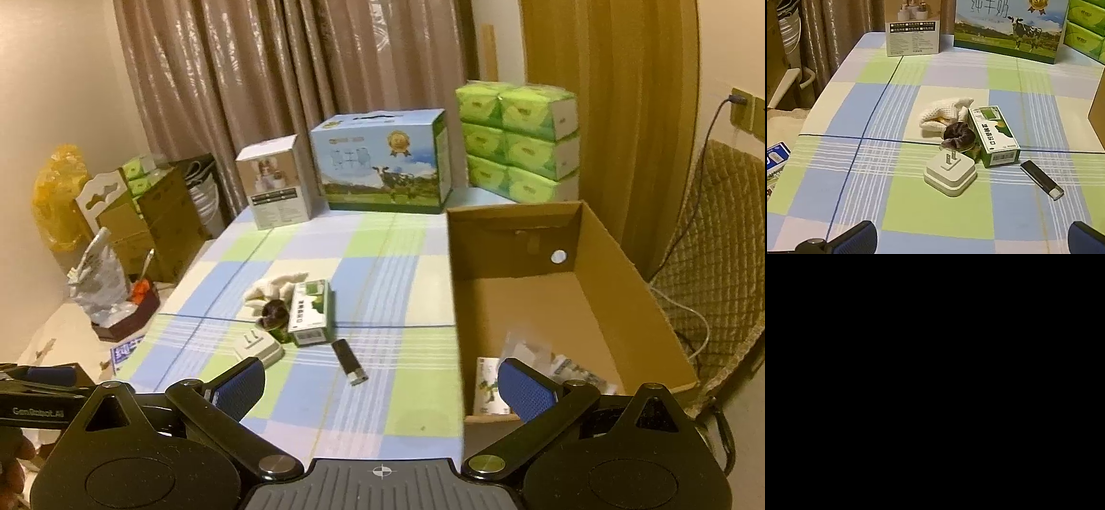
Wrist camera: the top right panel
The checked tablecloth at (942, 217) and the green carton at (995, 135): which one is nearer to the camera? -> the checked tablecloth
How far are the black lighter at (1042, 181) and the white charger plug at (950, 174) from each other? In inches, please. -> 5.5 in
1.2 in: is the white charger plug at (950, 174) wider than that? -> yes
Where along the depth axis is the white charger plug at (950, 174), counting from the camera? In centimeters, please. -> 40.6 cm
